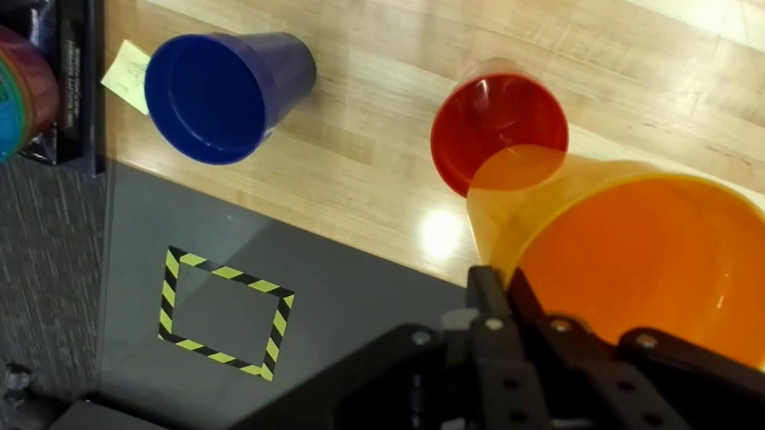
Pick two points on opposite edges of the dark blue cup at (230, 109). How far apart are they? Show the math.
Physical size ~ 8.8 cm
Endpoints: (229, 34), (232, 164)
Size in pixels = sqrt((232 - 229)**2 + (164 - 34)**2) = 130 px
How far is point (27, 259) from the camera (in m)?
1.925
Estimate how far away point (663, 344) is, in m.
0.117
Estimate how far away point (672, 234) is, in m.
0.201
